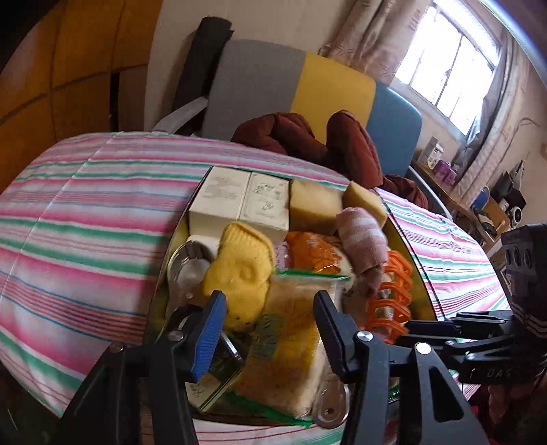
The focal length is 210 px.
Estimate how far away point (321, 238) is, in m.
0.206
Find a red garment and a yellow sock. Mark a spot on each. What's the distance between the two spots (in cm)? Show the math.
Red garment: pixel (350, 153), depth ≈ 43.6 cm
Yellow sock: pixel (242, 269), depth ≈ 13.6 cm
Gap in the image plane ≈ 30.2 cm
Depth gap = 43.6 − 13.6 = 30.0 cm
Distance = √(gap in the image plane² + depth gap²) = √(30.2² + 30.0²) = 42.6 cm
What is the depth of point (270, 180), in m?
0.262
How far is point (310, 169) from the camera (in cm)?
44.0
